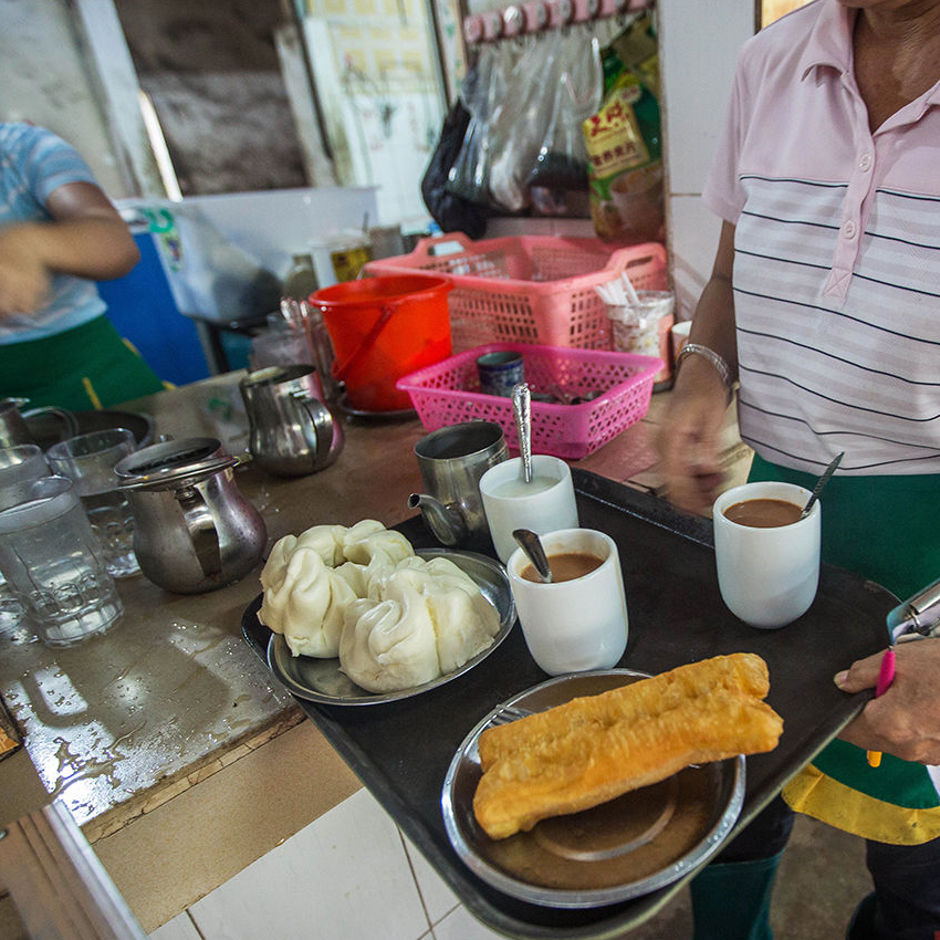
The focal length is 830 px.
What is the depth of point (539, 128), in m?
1.353
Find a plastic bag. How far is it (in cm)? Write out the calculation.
Position in the image: (628, 143)
Opposite edges: (624, 241), (633, 22)
Size in pixels = √((633 - 624)² + (241 - 22)²) = 219 px
Actual size ≈ 32.1 cm
Depth = focal length · actual size / size in pixels = 830 · 32.1 / 219 = 121.7 cm
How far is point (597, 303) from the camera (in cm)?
109.0
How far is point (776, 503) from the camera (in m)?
0.637
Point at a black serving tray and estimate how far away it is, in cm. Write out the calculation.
Position in the image: (654, 648)
Opposite edges: (371, 790), (874, 584)
Size in pixels = √((874 - 371)² + (790 - 584)²) = 544 px
Actual size ≈ 38.0 cm
Depth = focal length · actual size / size in pixels = 830 · 38.0 / 544 = 58.0 cm
